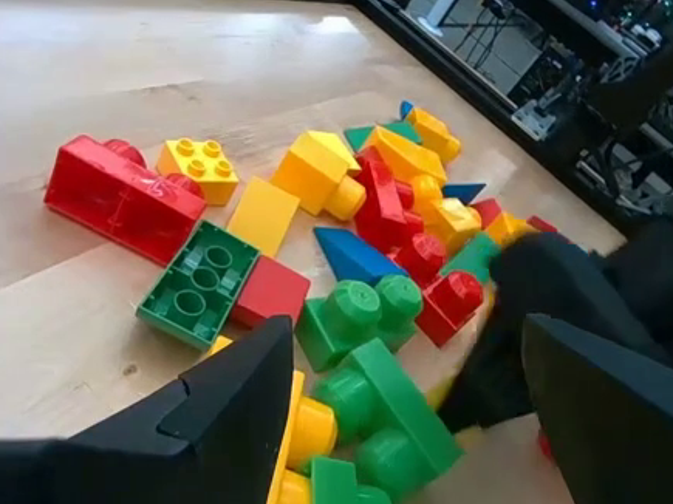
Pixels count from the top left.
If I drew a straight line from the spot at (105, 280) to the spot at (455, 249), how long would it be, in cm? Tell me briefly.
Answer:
Roughly 24.0 cm in a straight line.
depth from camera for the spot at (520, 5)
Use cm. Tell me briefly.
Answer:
About 118.3 cm from the camera.
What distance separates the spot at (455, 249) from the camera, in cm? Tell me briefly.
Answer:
About 36.9 cm from the camera.
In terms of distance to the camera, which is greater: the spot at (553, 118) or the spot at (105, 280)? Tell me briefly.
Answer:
The more distant is the spot at (553, 118).
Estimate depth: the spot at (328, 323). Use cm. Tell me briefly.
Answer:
The camera is 23.8 cm from the spot at (328, 323).
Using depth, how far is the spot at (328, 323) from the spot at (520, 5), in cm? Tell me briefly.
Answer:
Close to 121.8 cm.
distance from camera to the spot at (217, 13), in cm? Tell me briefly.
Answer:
Its depth is about 47.2 cm.
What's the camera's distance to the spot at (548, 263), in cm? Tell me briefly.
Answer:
15.3 cm, roughly.
